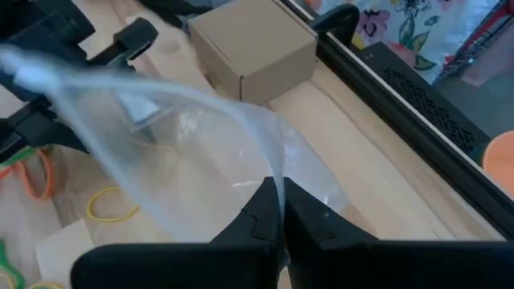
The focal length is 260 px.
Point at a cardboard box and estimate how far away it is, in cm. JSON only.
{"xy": [254, 42], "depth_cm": 27.6}
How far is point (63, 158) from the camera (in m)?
0.27
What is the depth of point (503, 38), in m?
1.18
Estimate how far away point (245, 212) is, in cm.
7.3
